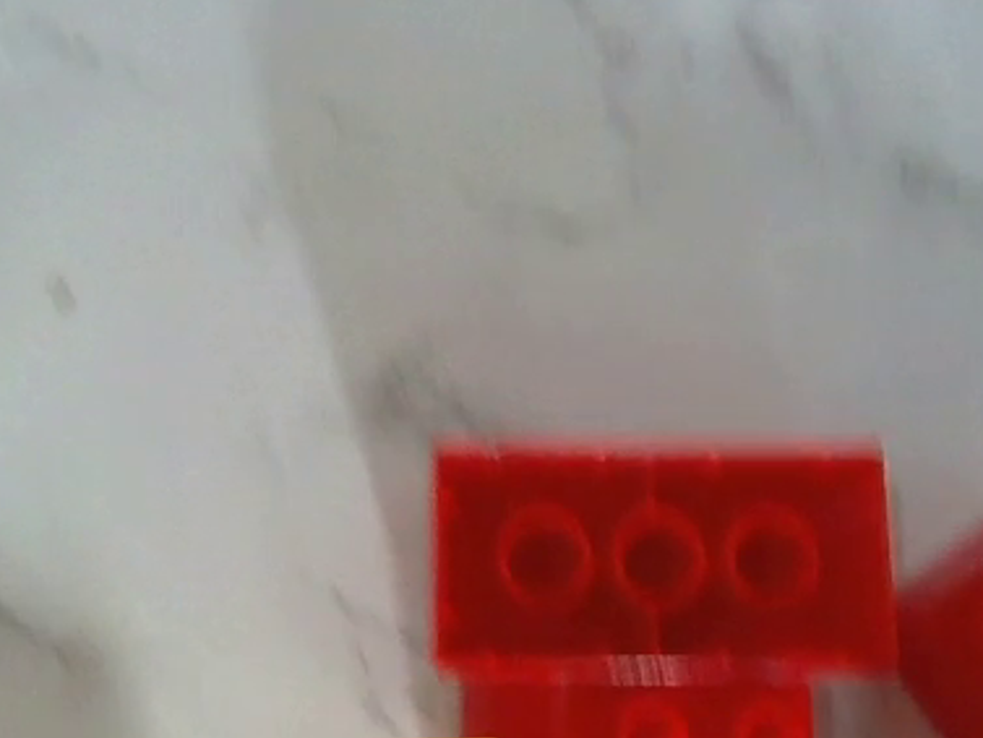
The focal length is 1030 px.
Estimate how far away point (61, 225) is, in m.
0.175
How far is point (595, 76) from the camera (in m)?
0.178
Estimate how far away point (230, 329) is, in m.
0.172
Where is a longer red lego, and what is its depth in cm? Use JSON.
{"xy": [590, 564], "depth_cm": 14.4}
